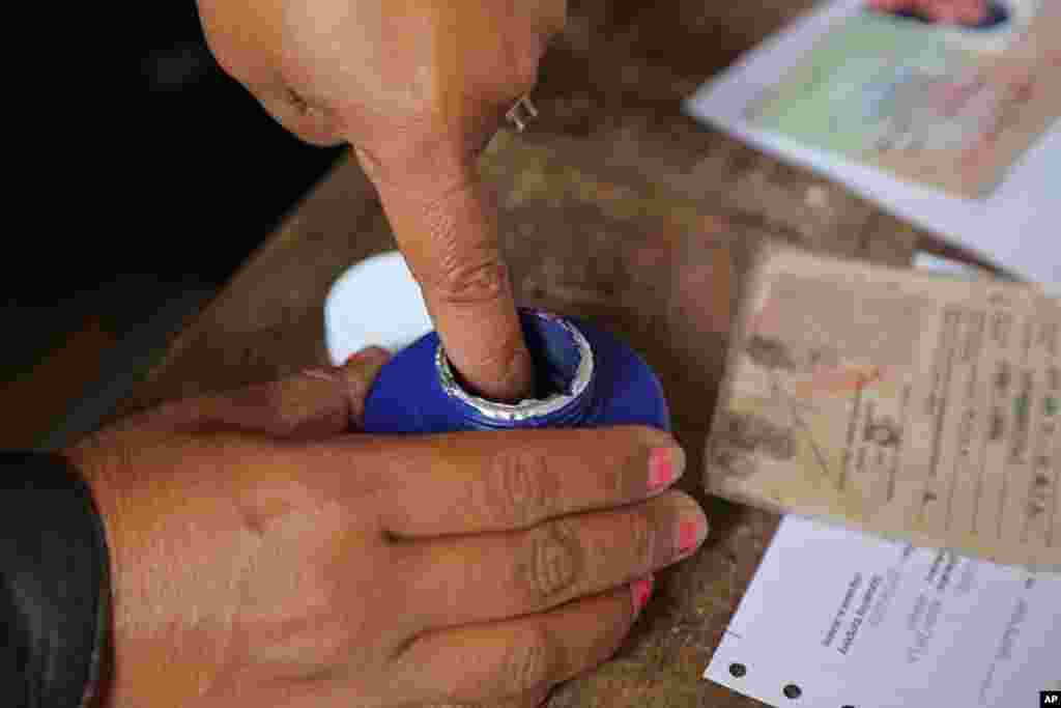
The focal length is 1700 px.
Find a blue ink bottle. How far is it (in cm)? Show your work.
Pixel: (557, 401)
Edge pixels: (366, 399), (657, 378)
Apparent size = √((657 - 366)² + (399 - 378)²) = 292 px
True size ≈ 6.2 cm
Distance from the camera = focal length × true size / apparent size = 1700 × 6.2 / 292 = 36.1 cm
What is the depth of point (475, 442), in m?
0.342
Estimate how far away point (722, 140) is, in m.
0.494
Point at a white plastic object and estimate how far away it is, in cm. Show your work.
Pixel: (374, 308)
Edge pixels: (326, 345), (411, 278)
Apparent size = √((411 - 326)² + (345 - 278)²) = 108 px
True size ≈ 2.7 cm
Distance from the camera = focal length × true size / apparent size = 1700 × 2.7 / 108 = 42.5 cm
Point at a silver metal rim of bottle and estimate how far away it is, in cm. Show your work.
Pixel: (525, 403)
Edge pixels: (447, 394), (592, 369)
Apparent size = √((592 - 447)² + (394 - 369)²) = 147 px
True size ≈ 3.0 cm
Distance from the camera = focal length × true size / apparent size = 1700 × 3.0 / 147 = 34.7 cm
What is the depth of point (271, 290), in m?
0.451
